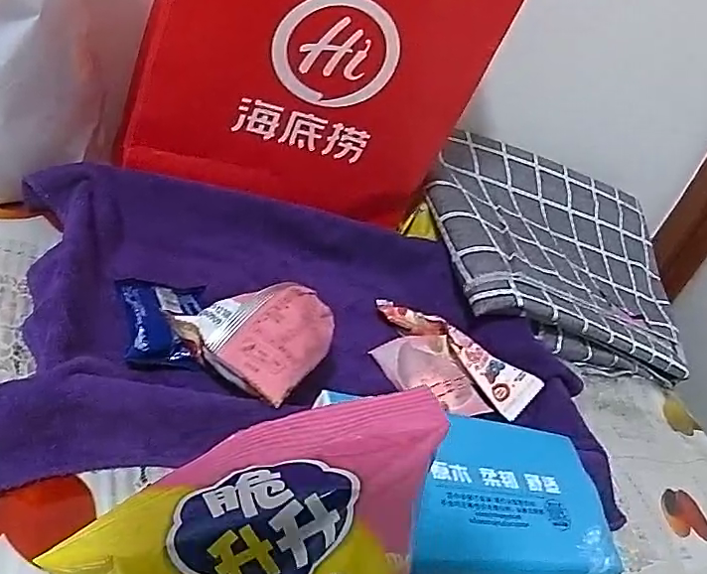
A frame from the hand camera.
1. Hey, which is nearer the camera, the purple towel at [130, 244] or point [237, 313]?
point [237, 313]
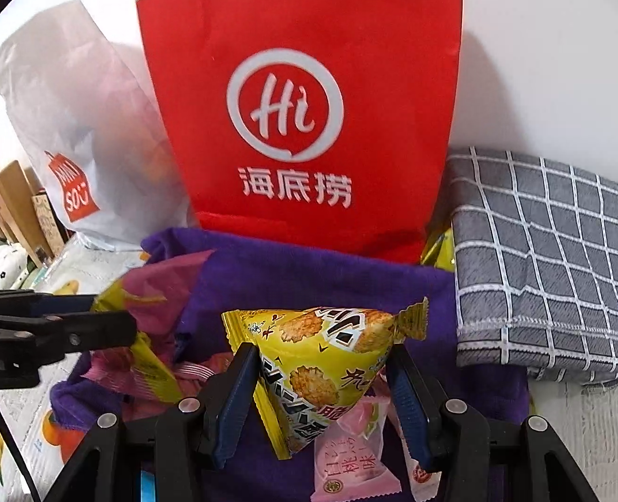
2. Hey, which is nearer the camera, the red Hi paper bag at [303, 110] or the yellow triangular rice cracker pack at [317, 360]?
yellow triangular rice cracker pack
